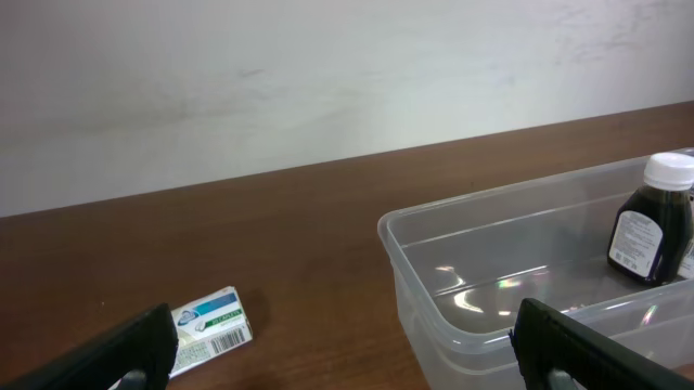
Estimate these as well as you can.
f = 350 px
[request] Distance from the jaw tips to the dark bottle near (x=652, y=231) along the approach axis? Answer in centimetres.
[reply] 17.4 cm
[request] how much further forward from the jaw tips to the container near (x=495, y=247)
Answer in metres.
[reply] 0.193 m
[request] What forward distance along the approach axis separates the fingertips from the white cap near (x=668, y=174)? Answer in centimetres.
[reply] 17.9 cm
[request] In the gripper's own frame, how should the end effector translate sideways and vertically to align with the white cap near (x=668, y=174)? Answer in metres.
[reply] 0.248 m right / 0.032 m down
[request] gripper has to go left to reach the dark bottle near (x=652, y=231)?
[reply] No
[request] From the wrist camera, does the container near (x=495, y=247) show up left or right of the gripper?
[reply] Right
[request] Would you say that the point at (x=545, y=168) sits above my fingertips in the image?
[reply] Yes
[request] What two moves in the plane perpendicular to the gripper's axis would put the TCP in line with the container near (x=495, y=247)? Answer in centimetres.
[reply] 13.2 cm right / 10.8 cm down
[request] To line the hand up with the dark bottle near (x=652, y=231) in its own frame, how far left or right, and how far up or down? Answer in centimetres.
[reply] 25.0 cm right / 8.0 cm down
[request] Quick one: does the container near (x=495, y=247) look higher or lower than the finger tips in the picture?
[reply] Higher
